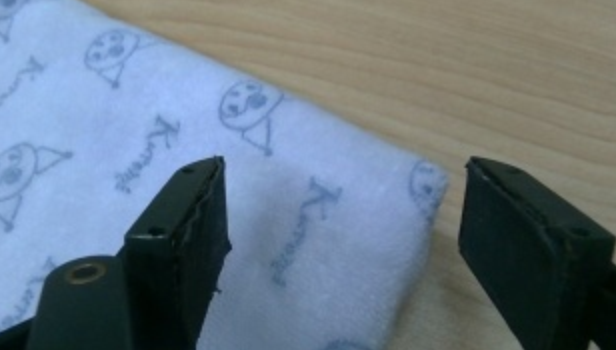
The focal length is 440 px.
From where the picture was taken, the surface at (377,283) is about 9 cm away.
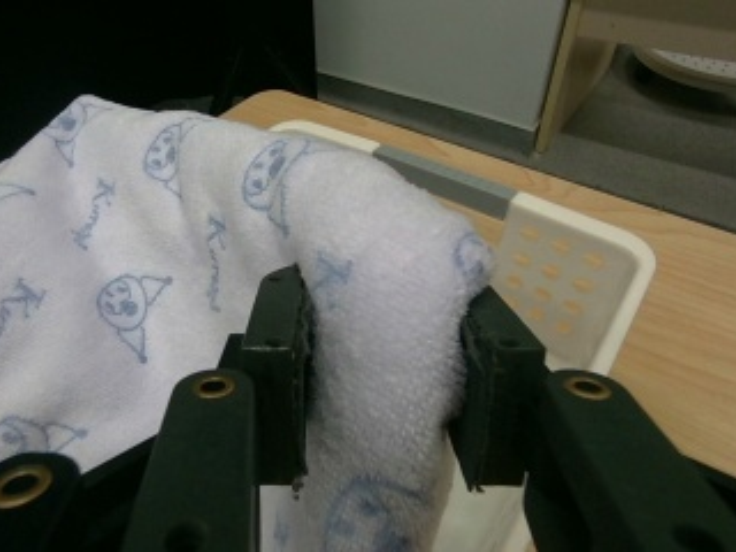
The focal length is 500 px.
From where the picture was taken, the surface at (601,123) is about 148 cm away.
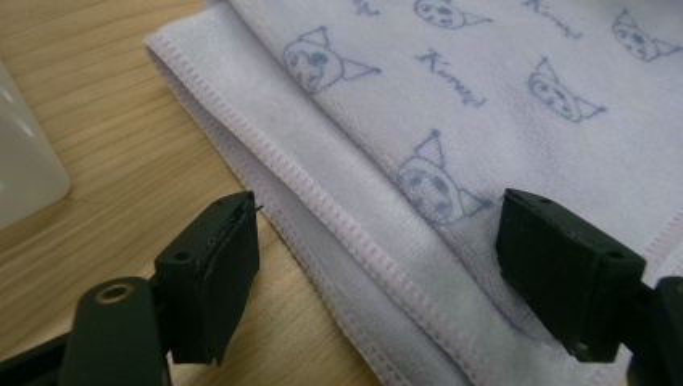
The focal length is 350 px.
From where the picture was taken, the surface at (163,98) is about 13 cm away.
